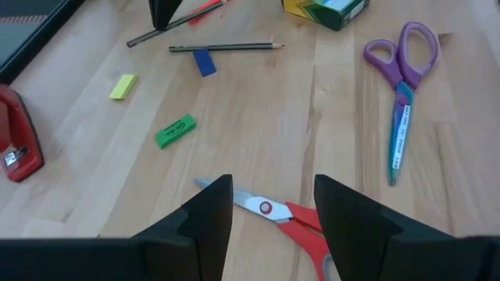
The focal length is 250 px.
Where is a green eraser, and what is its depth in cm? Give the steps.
Location: (167, 136)
Opposite edges: (157, 142), (194, 118)
Size in the image = sqrt((194 - 157)^2 + (142 - 118)^2) = 44 px
Real size ≈ 4.9 cm
Distance from the camera = focal length * real size / size in the image = 250 * 4.9 / 44 = 27.8 cm
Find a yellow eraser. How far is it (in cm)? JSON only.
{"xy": [123, 86], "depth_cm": 34.9}
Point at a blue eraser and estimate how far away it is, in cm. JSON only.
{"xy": [201, 55], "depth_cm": 35.1}
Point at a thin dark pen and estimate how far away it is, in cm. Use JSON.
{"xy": [180, 23], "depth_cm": 41.7}
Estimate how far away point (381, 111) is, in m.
0.260
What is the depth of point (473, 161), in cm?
21.7
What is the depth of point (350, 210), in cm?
7.5
